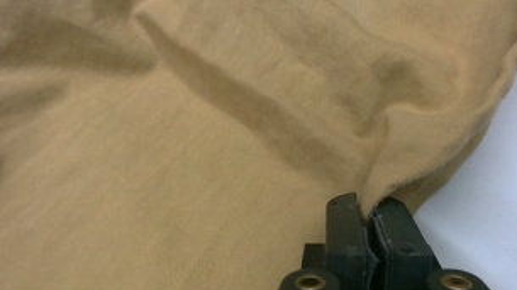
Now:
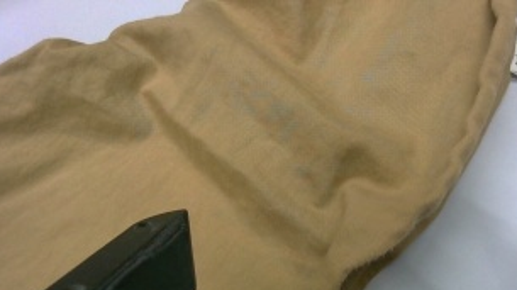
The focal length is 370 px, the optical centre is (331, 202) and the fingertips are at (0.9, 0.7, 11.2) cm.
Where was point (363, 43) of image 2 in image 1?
out of view
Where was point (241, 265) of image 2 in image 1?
[278, 201]
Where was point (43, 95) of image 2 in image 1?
[21, 20]
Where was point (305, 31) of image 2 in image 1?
out of view
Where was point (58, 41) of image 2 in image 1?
out of view
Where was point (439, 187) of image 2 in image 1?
[493, 95]
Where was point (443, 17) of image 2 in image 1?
out of view
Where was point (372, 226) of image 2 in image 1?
[420, 141]
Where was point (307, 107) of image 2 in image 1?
[342, 22]
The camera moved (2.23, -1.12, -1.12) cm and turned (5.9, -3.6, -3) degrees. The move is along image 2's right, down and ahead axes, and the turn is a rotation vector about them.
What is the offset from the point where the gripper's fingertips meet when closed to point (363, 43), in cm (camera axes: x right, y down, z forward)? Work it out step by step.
Match in image 1: out of view, so can't triangulate
Depth by eye ≈ 16.9 cm
Right of the camera = (x − centre x) × depth ÷ focal length = (363 − 331) × 16.9 ÷ 370 = 1.5 cm
Down from the camera = (y − centre y) × depth ÷ focal length = (43 − 202) × 16.9 ÷ 370 = -7.3 cm
Offset = (right, down, depth) − fingertips = (1.5, -7.3, 16.9) − (0.9, 0.7, 11.2) = (0.6, -8.0, 5.7) cm
If I closed now, would that point be between the fingertips? no
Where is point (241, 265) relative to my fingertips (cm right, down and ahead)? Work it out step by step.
Match in image 1: (278, 201)
Lens distortion: small
Without the rotation = (278, 201) rotated by (-5.9, 3.6, 3) degrees = (300, 237)
Shift in x = 300 − 241 = 59 px
Pixels from centre = 300 − 331 = -31 px
Depth = (focal length × move right − pixels from centre × move ahead) ÷ shift = (370 × 2.23 − (-31) × (-1.12)) ÷ 59 = (825.1 − 34.72) ÷ 59 = 790.38 ÷ 59 = 13.4 cm
Right of the camera = (x − centre x) × depth ÷ focal length = (241 − 331) × 13.4 ÷ 370 = -3.3 cm
Down from the camera = (y − centre y) × depth ÷ focal length = (265 − 202) × 13.4 ÷ 370 = 2.3 cm
Offset = (right, down, depth) − fingertips = (-3.3, 2.3, 13.4) − (0.9, 0.7, 11.2) = (-4.2, 1.6, 2.2) cm
If I closed now, would that point be between the fingertips? no
